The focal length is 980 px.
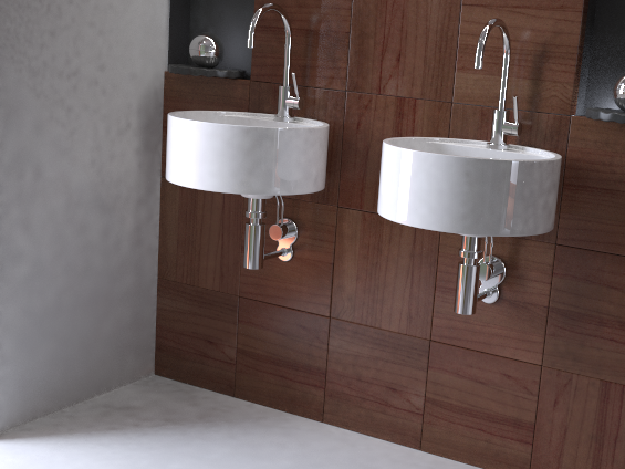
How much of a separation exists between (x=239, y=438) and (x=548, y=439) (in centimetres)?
84

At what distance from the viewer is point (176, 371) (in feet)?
10.2

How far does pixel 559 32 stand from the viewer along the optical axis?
232cm

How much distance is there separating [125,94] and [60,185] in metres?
0.34

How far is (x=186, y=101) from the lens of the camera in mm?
2949

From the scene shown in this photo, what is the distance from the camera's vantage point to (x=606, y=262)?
2.32 metres

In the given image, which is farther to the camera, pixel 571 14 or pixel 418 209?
pixel 571 14

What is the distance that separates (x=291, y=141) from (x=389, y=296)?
54 cm

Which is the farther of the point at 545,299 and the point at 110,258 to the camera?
the point at 110,258

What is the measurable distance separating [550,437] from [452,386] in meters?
0.29

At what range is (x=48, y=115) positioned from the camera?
2.63 metres

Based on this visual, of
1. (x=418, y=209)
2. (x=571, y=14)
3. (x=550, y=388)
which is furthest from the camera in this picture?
(x=550, y=388)

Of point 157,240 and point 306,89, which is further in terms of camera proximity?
point 157,240

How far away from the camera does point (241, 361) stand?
117 inches

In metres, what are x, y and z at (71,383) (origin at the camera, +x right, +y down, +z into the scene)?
(-0.68, 0.42, 2.86)

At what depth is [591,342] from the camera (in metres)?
2.37

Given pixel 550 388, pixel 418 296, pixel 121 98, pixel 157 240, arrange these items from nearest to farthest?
pixel 550 388 < pixel 418 296 < pixel 121 98 < pixel 157 240

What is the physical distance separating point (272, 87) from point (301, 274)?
1.75ft

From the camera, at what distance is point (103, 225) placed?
2867 mm

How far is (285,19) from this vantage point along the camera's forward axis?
2633 millimetres

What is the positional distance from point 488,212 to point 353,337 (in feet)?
2.61

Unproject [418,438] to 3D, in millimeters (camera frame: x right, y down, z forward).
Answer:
(291, 560, 2674)

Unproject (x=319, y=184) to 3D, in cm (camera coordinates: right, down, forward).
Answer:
(2, -13, 253)
